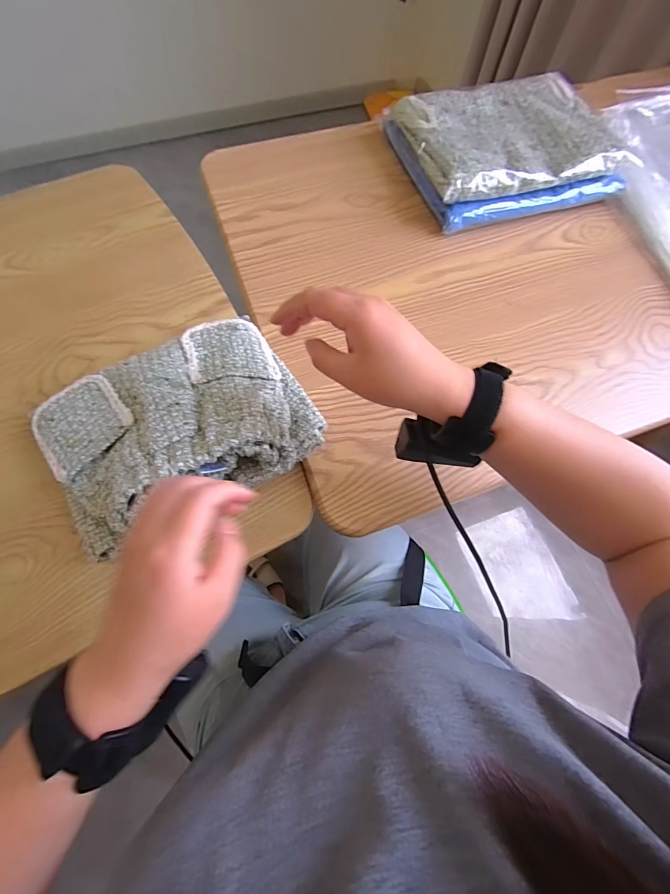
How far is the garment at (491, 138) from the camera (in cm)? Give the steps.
Opposite edges: (386, 119), (625, 154)
Physical size ~ 33.0 cm
Apparent size = sqrt((625 - 386)**2 + (154 - 119)**2) = 242 px
Focal length ~ 380 px
Depth = focal length * physical size / apparent size = 380 * 33.0 / 242 = 51.8 cm
